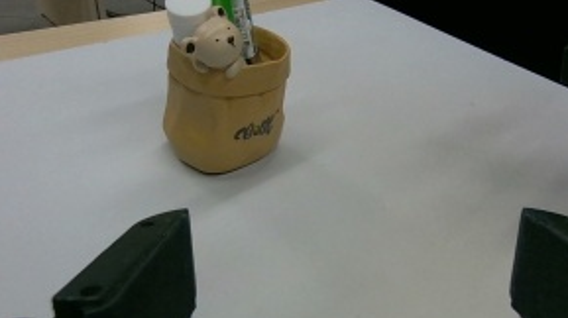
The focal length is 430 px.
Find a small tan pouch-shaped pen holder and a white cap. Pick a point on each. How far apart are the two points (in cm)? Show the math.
Small tan pouch-shaped pen holder: at (223, 110), depth ~ 26.1 cm
White cap: at (189, 0), depth ~ 23.5 cm
Offset in the image plane ~ 5.7 cm
Depth offset = 26.1 - 23.5 = 2.6 cm
Total distance = sqrt(offset in the image plane**2 + depth offset**2) = sqrt(5.7**2 + 2.6**2) = 6.3 cm
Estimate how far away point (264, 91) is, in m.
0.270
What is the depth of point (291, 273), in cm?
24.3
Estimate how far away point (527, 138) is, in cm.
41.1
